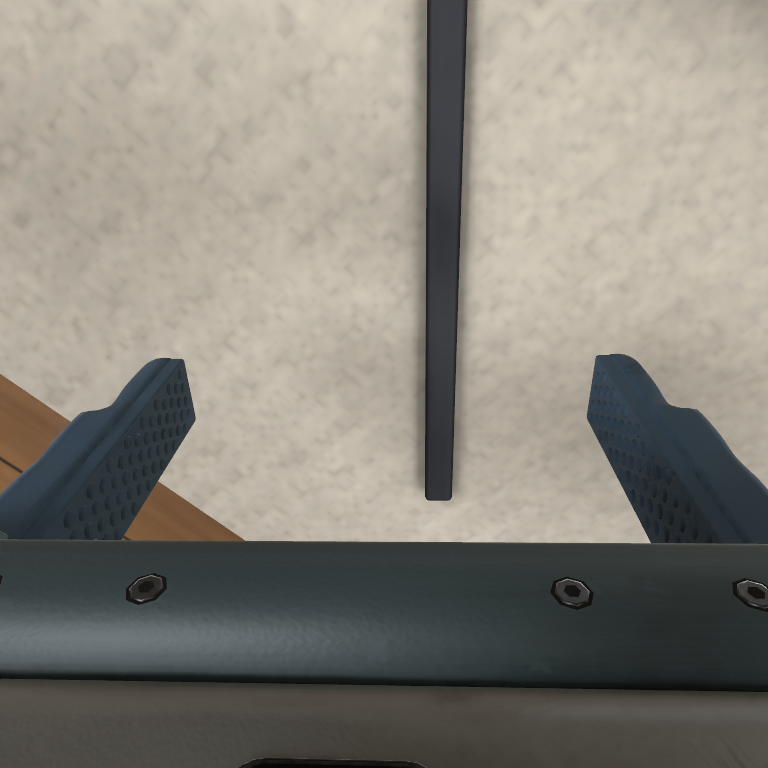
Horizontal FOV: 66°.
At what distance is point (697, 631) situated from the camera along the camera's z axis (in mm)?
63

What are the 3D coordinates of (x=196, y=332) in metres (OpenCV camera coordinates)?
(-0.076, -0.021, 0.237)

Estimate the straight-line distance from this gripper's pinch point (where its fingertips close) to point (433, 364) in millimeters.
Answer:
70

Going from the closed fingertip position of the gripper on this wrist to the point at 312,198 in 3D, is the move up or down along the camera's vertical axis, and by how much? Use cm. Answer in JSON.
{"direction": "up", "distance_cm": 6.8}

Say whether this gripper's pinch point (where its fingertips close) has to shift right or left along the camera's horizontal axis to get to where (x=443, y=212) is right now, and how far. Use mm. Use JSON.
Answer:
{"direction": "right", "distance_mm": 20}

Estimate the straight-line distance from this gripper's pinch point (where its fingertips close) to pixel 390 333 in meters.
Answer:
0.074

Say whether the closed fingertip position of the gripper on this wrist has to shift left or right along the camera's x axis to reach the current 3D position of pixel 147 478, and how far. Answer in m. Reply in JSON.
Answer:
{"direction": "left", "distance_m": 0.057}

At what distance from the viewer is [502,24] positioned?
18.4 centimetres

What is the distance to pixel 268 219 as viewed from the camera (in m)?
0.215

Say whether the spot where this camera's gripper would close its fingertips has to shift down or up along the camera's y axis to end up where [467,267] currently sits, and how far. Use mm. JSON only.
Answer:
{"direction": "up", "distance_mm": 45}

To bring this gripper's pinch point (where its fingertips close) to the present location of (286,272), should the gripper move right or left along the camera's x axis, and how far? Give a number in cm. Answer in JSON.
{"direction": "left", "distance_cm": 3.8}

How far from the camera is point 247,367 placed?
244 millimetres

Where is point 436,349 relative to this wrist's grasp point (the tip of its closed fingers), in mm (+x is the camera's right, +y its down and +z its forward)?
(19, -15, 64)

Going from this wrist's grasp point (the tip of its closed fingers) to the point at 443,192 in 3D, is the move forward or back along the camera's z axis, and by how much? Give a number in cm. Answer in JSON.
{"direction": "forward", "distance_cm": 3.7}

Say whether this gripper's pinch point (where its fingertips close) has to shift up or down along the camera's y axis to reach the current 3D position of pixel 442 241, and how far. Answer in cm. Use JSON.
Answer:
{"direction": "up", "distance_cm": 5.2}

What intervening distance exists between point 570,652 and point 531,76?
0.601 ft

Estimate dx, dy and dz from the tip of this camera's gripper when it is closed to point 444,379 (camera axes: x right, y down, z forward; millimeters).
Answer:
(23, -3, 70)

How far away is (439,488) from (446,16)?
0.177 m

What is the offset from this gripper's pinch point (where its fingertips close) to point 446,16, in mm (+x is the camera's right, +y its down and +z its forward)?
(18, -111, 13)
